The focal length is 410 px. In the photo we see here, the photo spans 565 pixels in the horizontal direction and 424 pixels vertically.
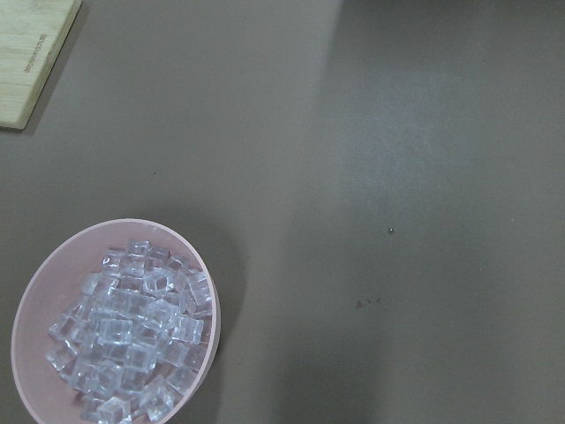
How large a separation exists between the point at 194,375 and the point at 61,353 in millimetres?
142

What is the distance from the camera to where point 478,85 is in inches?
19.35

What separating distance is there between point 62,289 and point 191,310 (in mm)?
143

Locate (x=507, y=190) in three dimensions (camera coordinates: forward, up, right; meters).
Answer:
(0.444, 0.022, 0.243)

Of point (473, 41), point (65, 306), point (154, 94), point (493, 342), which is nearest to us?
point (493, 342)

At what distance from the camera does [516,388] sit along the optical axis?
381 millimetres

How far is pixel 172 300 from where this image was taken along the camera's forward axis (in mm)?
409

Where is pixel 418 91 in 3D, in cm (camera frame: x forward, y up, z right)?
(50.3, 14.7, 16.5)

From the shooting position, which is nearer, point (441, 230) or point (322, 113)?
point (441, 230)

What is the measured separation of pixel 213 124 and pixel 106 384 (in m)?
0.33

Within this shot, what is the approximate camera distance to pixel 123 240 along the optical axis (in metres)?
0.43

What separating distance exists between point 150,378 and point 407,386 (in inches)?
9.70

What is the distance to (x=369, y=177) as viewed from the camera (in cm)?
47.6

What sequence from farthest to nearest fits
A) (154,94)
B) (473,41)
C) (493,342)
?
1. (154,94)
2. (473,41)
3. (493,342)

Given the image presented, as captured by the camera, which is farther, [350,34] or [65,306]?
[350,34]

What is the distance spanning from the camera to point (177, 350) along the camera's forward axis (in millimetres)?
388

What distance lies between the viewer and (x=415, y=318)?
0.42 m

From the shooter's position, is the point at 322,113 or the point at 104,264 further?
the point at 322,113

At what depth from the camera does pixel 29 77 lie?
1.974ft

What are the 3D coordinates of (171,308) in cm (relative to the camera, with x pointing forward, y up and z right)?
(40.3, -9.7, -11.0)

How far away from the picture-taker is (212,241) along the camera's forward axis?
483 mm

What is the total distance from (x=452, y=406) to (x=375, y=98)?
351 mm

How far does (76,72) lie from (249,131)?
11.79 inches
